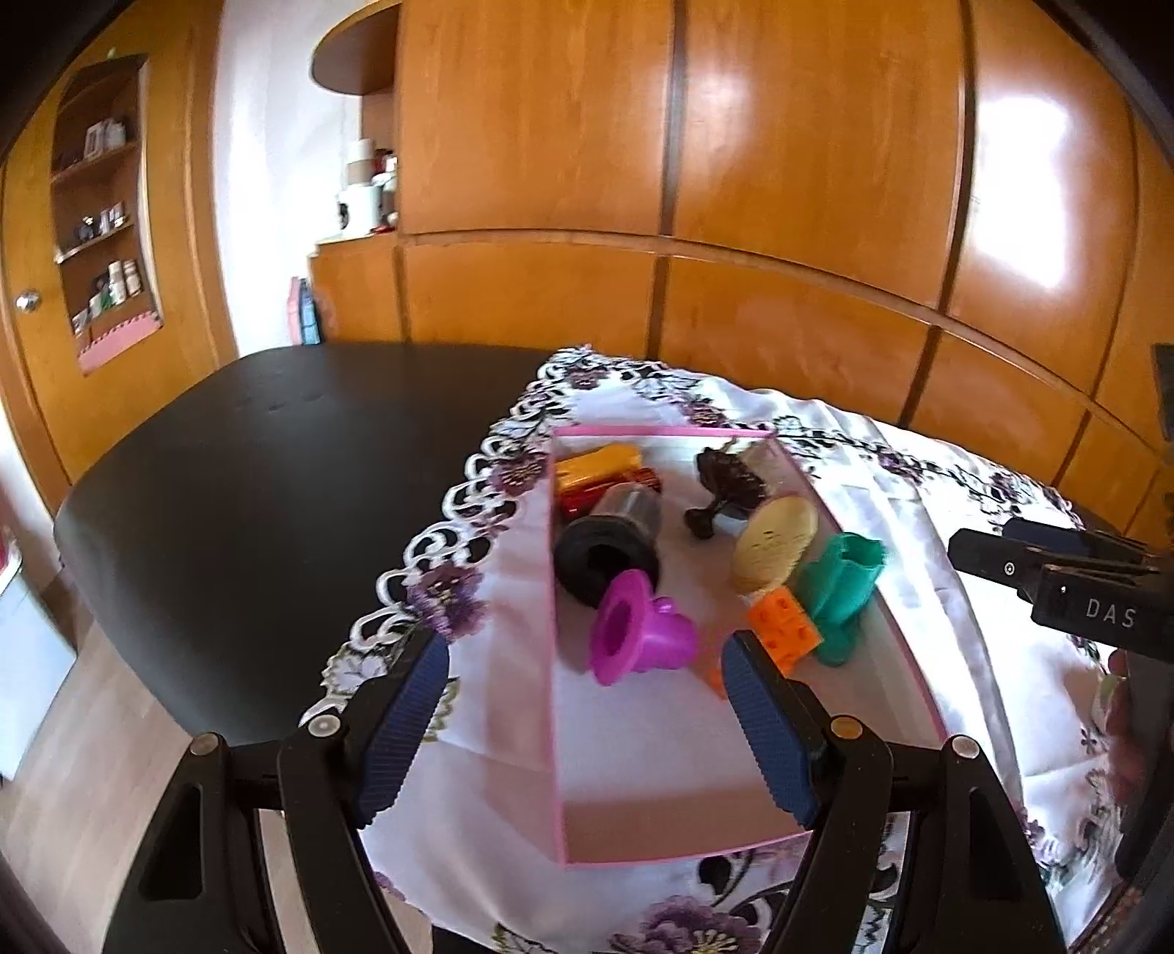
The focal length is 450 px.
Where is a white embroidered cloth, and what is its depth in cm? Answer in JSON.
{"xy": [467, 842], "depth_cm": 14.5}
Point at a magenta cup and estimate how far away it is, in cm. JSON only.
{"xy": [637, 634], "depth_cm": 17.9}
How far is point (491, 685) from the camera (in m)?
0.203
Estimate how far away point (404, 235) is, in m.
0.528
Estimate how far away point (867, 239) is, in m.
0.382
